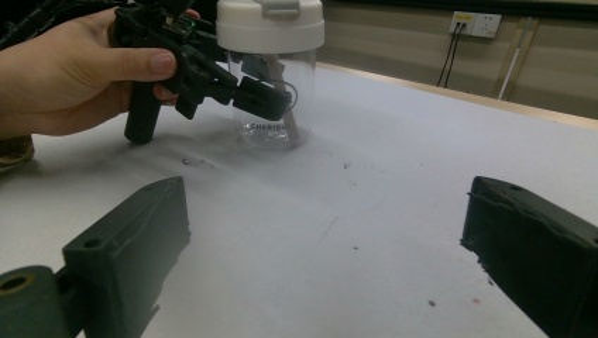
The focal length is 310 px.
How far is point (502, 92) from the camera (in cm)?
128.2
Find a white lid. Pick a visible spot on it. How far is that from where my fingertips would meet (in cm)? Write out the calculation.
Where the fingertips would meet: at (322, 186), depth ≈ 11.2 cm
White lid: at (263, 26), depth ≈ 20.0 cm
Forward = object depth - fingertip depth = 20.0 - 11.2 = 8.8 cm
Right of the fingertips ≈ -3.2 cm
Down from the fingertips ≈ -10.0 cm
Distance = √(forward² + right² + down²) = √(8.8² + (-3.2)² + (-10.0)²) = 13.7 cm
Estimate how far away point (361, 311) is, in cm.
14.2
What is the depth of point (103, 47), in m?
0.213
